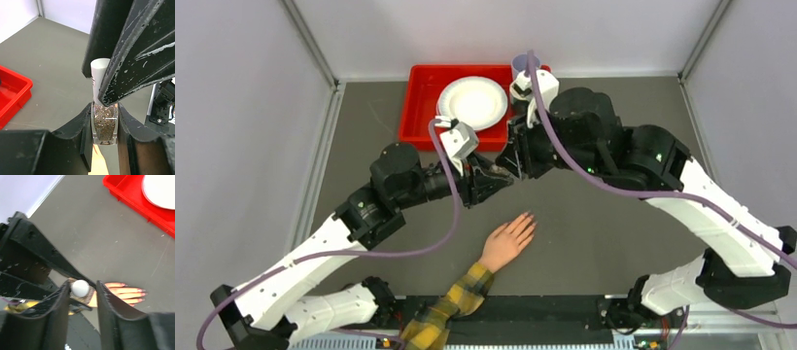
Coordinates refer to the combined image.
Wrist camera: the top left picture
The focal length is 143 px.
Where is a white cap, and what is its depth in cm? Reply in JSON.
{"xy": [99, 71], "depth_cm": 8.9}
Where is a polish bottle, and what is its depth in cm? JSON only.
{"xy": [104, 125], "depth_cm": 10.3}
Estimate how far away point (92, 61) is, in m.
0.094
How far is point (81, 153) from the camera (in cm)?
6.9
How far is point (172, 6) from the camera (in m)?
0.065
